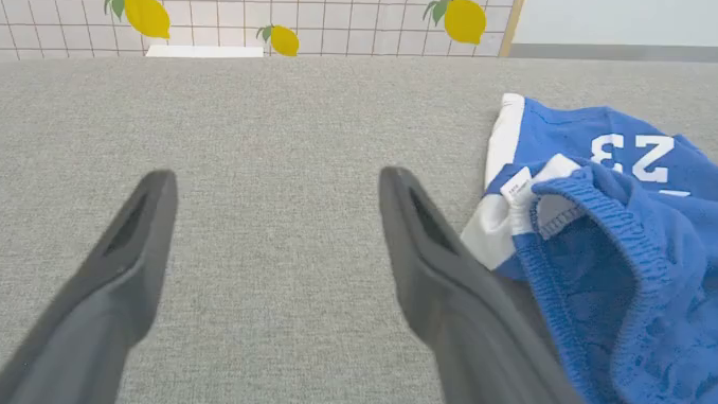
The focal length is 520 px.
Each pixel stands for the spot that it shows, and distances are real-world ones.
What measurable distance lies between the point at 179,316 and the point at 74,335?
0.177m

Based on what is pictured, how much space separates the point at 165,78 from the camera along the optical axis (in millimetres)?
397

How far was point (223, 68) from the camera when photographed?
0.423 metres

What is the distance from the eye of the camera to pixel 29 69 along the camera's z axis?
1.323ft

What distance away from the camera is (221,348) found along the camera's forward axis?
22.5cm

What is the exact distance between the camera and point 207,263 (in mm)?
255

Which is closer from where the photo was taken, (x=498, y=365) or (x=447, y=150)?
(x=498, y=365)

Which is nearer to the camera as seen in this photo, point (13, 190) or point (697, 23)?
point (13, 190)

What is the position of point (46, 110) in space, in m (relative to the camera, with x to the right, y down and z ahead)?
(-0.231, -0.067, 0.345)

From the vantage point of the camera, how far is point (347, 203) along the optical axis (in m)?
0.299

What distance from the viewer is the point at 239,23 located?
0.895 m

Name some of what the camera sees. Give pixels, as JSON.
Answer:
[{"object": "elastic waistband", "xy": [597, 240]}]

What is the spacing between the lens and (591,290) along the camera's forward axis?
23.4 centimetres

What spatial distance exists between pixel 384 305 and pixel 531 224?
0.074 metres

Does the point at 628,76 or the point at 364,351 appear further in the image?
the point at 628,76

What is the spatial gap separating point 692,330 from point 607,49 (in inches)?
46.69

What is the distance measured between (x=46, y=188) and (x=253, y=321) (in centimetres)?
15.7

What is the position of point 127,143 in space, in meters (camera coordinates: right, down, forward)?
(-0.152, -0.038, 0.319)
